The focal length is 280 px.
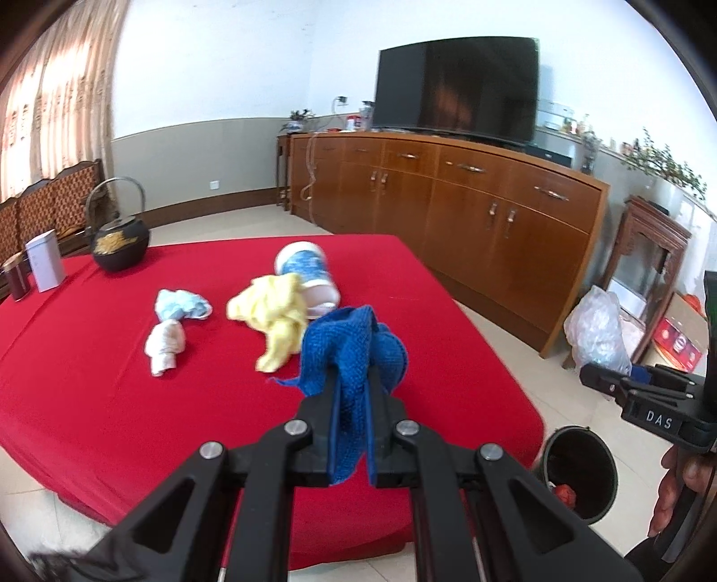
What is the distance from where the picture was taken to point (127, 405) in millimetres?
192

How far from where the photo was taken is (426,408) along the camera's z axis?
230 mm

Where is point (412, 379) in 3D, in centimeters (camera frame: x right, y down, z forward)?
(6.1, 7.3, 26.1)

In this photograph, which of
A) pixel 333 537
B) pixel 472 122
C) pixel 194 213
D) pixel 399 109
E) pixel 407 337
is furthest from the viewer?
pixel 194 213

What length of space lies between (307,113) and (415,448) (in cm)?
294.3

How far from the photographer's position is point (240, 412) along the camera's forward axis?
214 mm

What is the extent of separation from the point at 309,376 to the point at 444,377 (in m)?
0.185

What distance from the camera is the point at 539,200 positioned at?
2.709 feet

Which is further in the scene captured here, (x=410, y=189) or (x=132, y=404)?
(x=410, y=189)

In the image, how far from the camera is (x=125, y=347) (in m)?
0.257

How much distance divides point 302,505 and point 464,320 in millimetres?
301

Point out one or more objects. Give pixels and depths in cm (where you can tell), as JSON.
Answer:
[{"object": "polished brown wooden sideboard", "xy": [448, 192], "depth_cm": 115.6}, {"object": "matt red tablecloth", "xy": [112, 381]}, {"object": "soft yellow cloth", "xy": [273, 313], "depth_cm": 25.8}, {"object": "coarse knitted blue cloth", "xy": [353, 353], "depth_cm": 11.4}]

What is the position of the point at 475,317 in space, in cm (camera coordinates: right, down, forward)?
(59.3, 5.2, 120.7)

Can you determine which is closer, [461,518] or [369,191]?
[461,518]

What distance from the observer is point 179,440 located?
0.178 metres

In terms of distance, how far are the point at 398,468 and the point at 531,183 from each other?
116.2cm

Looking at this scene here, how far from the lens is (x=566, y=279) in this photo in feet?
2.713

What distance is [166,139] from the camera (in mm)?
1760
